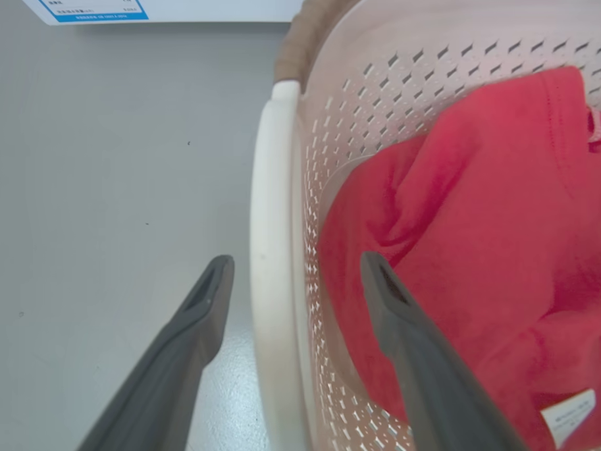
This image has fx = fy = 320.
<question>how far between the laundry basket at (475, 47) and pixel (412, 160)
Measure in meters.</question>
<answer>0.064 m</answer>
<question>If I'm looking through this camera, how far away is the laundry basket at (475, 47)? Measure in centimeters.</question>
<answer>14.5 cm</answer>
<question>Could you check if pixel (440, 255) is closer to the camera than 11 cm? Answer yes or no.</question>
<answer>no</answer>
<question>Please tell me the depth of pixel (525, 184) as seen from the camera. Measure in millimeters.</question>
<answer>154 mm</answer>
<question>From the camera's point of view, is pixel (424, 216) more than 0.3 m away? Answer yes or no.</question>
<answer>no</answer>
